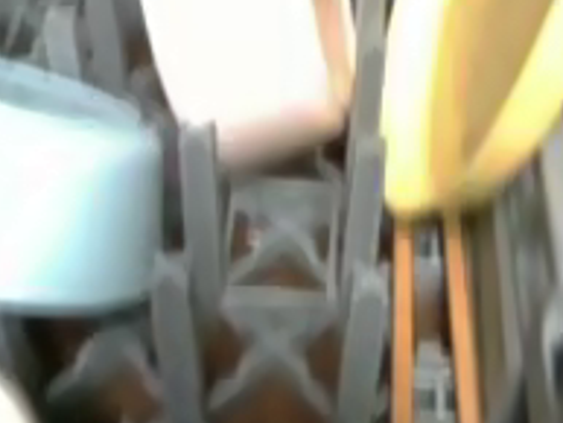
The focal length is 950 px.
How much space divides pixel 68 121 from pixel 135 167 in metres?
0.024

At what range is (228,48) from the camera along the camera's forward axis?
30.4cm

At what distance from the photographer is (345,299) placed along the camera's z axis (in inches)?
13.28

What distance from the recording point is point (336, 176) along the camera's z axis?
1.263 ft

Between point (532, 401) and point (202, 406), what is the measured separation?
4.08 inches

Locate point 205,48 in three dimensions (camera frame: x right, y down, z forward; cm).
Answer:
(-2.3, -5.1, 30.3)

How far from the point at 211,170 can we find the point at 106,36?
129mm

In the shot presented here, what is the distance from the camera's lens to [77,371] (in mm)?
320

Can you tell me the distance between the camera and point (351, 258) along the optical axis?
0.320m

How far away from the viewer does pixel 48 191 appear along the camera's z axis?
25.7 cm

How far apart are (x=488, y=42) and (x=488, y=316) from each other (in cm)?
11.0

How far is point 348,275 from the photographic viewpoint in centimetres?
32.6

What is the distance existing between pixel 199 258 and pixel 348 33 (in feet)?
0.364

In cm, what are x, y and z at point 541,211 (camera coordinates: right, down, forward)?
(7.6, 0.0, 27.2)

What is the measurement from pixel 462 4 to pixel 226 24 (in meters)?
0.137

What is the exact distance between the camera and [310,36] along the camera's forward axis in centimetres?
31.2

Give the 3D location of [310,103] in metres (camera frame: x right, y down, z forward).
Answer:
(0.011, -0.036, 0.326)

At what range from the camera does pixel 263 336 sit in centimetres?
33.0
